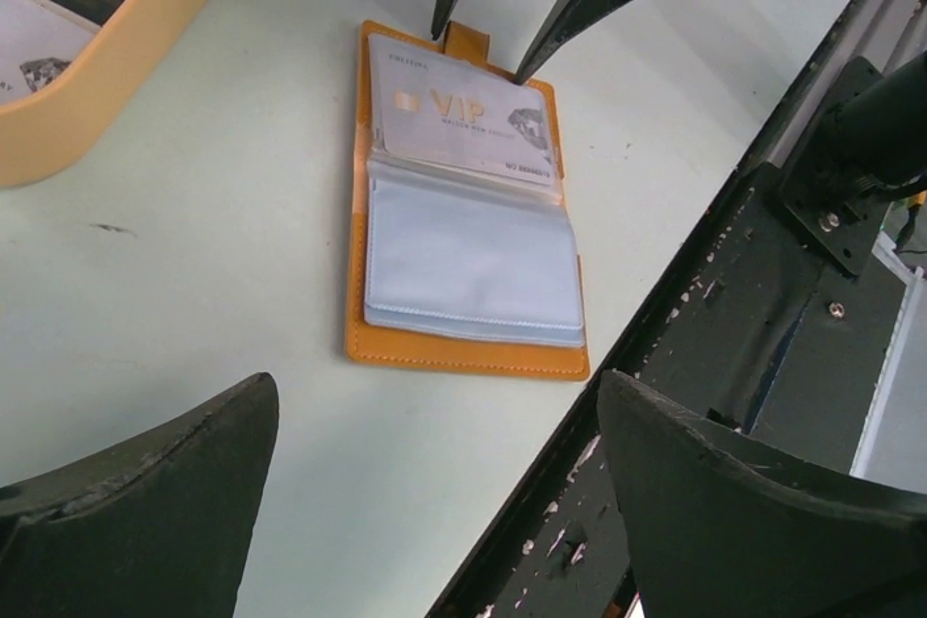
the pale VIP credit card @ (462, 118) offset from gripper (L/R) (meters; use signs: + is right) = 0.01
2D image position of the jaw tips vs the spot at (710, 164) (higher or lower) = lower
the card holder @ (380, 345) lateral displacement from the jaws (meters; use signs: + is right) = -0.02
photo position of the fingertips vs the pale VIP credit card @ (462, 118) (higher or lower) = lower
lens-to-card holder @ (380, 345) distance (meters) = 0.21
